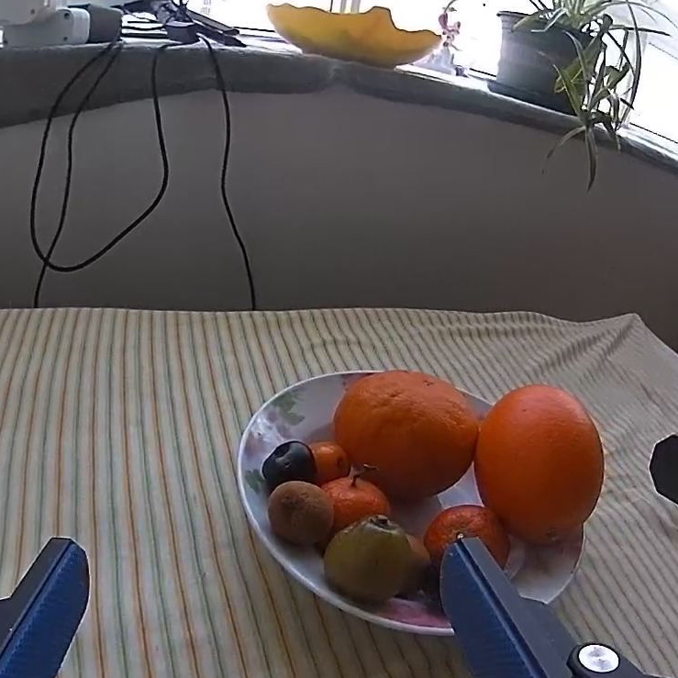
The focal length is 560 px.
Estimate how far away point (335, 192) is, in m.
0.54
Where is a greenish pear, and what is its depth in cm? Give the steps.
Position in the image: (372, 558)
Edge pixels: (350, 598), (400, 528)
Apparent span = sqrt((400 - 350)**2 + (598 - 528)**2) = 86 px
Actual span ~ 3.3 cm
Depth = focal length * actual span / apparent span = 560 * 3.3 / 86 = 21.5 cm
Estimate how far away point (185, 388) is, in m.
0.35
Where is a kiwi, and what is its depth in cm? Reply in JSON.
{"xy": [301, 512], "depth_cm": 21.9}
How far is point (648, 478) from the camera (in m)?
0.33
